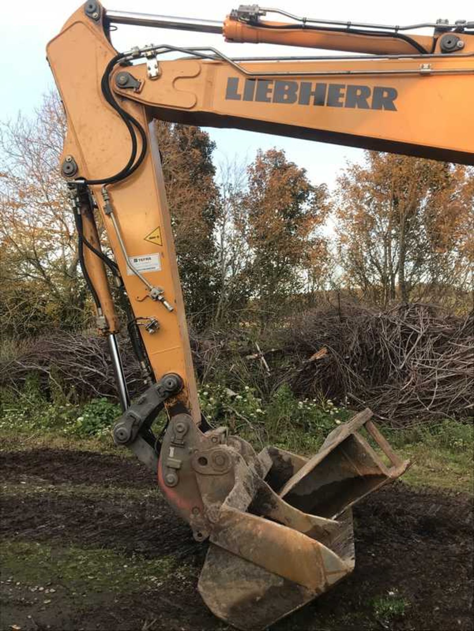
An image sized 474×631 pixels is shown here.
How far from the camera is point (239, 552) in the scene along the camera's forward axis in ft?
8.19

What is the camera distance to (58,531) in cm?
381

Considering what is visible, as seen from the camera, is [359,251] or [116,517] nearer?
[116,517]

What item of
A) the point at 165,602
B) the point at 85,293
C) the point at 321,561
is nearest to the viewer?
the point at 321,561

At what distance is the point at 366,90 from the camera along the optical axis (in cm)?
295

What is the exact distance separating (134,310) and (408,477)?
351 centimetres

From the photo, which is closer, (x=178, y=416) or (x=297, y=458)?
(x=178, y=416)

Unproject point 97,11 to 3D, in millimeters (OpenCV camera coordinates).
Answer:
(-888, -1939, 3250)

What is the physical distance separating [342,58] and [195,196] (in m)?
13.3

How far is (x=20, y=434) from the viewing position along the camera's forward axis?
6.91m

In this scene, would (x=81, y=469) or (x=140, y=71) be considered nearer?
(x=140, y=71)

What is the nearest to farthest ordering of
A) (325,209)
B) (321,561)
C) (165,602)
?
(321,561)
(165,602)
(325,209)

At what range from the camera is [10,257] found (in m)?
12.8

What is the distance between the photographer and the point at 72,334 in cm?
891

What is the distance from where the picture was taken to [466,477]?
524 centimetres

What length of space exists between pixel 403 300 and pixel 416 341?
1.77 meters

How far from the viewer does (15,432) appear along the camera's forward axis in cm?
696

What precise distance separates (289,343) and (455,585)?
202 inches

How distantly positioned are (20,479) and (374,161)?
1449 centimetres

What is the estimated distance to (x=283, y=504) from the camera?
9.45 feet

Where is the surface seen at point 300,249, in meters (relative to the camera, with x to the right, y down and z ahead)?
(2.10, -2.20, 17.00)

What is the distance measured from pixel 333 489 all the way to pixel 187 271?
12103 millimetres

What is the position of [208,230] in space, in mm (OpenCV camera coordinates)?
(-888, -2654, 15914)
